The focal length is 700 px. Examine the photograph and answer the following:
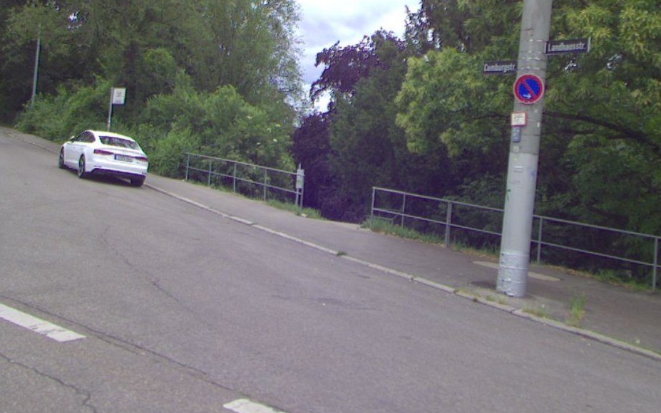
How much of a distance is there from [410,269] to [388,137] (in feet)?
31.5

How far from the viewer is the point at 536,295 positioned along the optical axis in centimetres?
1062

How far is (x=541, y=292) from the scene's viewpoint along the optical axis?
10922mm

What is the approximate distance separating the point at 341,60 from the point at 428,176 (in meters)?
25.3

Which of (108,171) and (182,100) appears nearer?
(108,171)

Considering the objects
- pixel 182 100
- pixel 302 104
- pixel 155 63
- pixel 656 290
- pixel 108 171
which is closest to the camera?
pixel 656 290

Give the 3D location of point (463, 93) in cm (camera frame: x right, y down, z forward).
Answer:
(242, -199, 1275)

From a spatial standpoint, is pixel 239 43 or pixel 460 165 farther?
pixel 239 43

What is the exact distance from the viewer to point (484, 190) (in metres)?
17.7

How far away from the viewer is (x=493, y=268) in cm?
1264

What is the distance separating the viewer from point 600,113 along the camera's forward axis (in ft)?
47.6

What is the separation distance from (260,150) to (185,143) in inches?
117

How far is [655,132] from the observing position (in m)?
15.3

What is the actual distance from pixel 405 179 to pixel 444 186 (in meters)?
1.18

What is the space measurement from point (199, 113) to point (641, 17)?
63.6 ft

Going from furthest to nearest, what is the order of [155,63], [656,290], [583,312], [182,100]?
[155,63]
[182,100]
[656,290]
[583,312]

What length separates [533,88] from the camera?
33.0 ft

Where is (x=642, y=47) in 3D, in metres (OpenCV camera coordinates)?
(4.35, -2.15, 9.79)

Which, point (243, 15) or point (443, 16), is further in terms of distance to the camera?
point (243, 15)

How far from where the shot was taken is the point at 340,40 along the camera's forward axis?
4998 centimetres

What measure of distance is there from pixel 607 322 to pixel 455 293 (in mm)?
2040

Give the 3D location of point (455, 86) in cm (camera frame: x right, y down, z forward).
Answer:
(230, -215, 1287)

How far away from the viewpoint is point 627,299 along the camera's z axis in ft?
36.2
